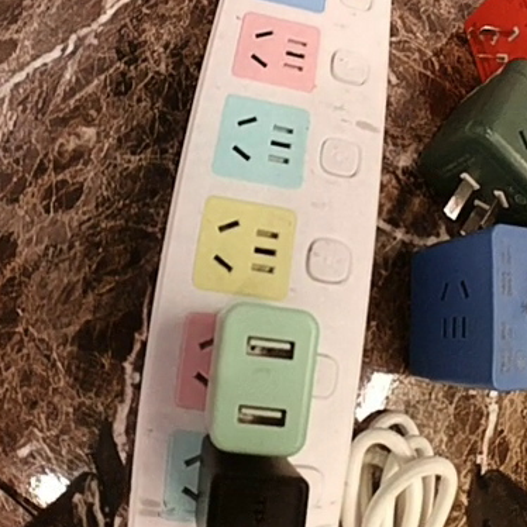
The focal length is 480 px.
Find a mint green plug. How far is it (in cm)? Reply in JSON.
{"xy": [265, 344], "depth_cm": 12.1}
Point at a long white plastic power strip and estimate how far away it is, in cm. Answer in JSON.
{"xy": [299, 35], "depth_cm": 19.1}
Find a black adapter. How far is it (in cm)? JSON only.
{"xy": [252, 496], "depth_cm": 11.0}
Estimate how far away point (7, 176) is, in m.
0.18
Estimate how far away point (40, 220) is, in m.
0.18
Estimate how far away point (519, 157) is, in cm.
17.4
